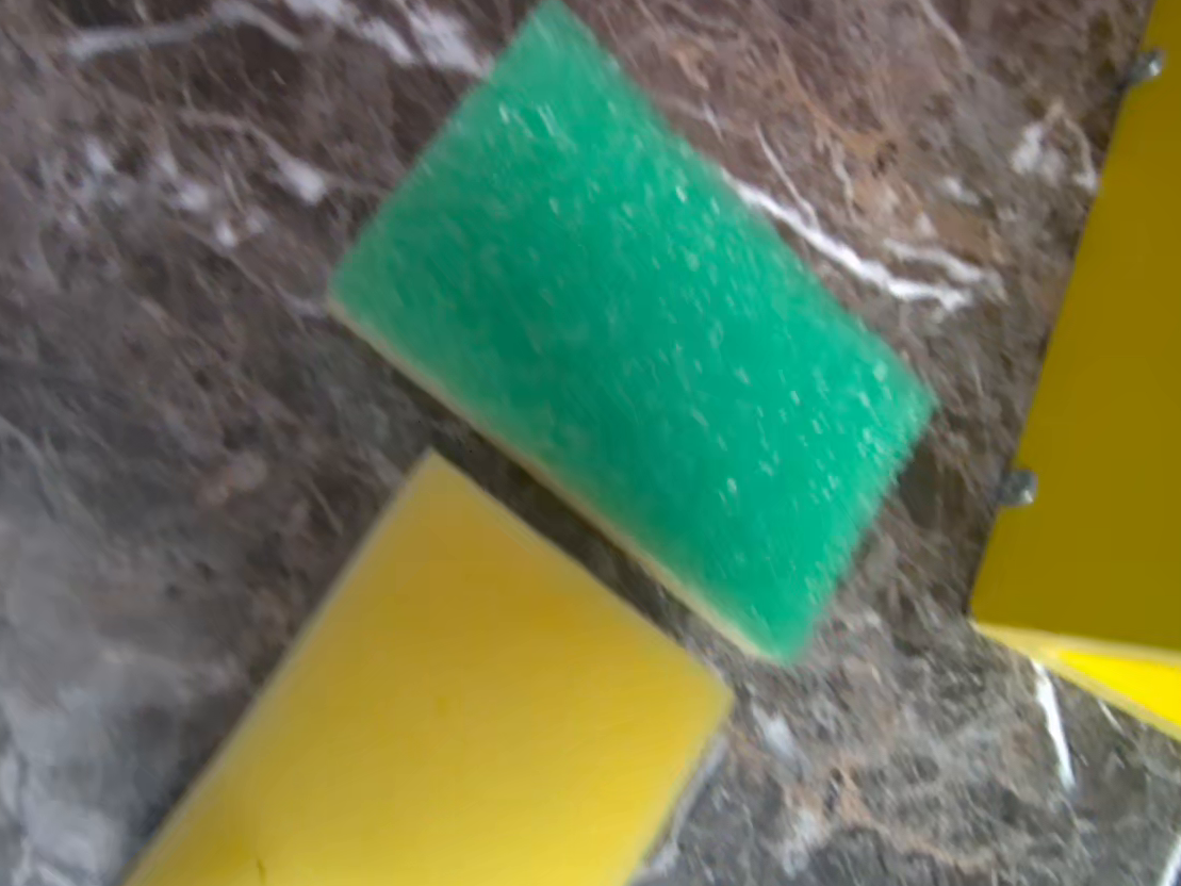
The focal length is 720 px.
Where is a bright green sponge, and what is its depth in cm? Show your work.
Pixel: (566, 275)
Opposite edges: (430, 145), (875, 507)
Span in the image = √((875 - 430)² + (507 - 145)²) = 574 px
Real span ≈ 11.2 cm
Distance from the camera = focal length × real span / span in the image = 720 × 11.2 / 574 = 14.0 cm
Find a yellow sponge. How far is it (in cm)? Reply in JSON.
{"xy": [445, 776], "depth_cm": 12.8}
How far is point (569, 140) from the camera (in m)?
0.14
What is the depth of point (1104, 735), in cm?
21.3
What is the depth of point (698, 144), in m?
0.17
